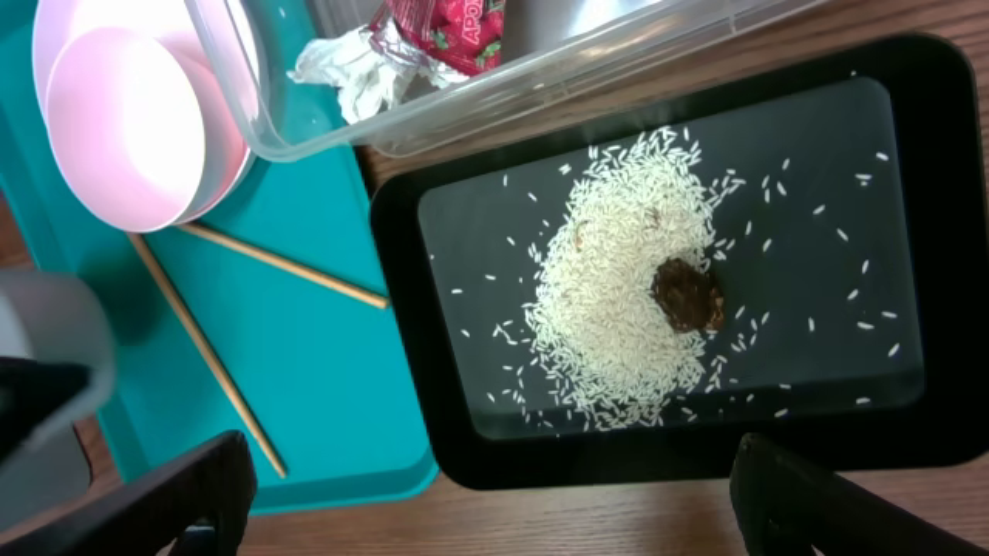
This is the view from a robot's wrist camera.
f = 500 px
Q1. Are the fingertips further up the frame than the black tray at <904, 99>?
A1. No.

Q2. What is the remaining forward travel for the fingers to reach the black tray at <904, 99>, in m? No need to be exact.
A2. 0.17 m.

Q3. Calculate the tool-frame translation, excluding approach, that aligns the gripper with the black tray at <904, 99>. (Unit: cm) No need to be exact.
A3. Right 19 cm, then up 5 cm.

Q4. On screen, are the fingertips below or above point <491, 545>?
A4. Above.

